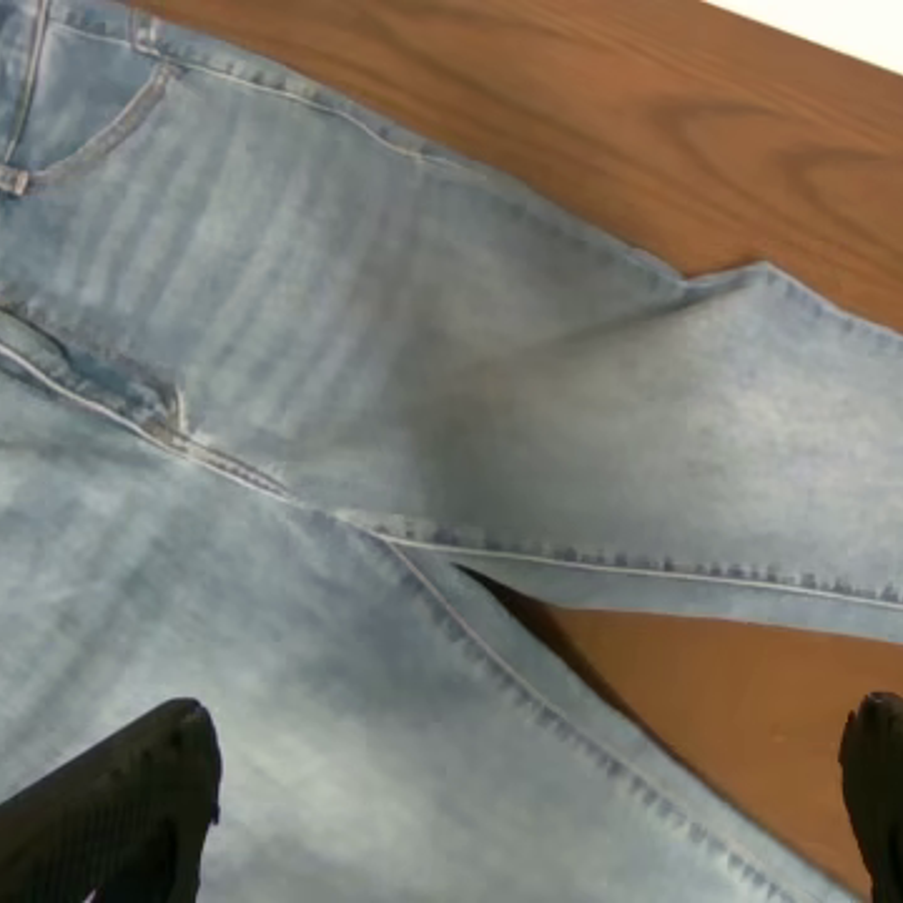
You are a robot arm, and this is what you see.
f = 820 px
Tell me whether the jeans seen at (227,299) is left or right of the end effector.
Left.
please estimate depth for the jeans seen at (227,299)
16.7 inches.
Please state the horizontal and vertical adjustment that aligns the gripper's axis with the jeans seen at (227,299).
6.3 inches left, 1.7 inches down.
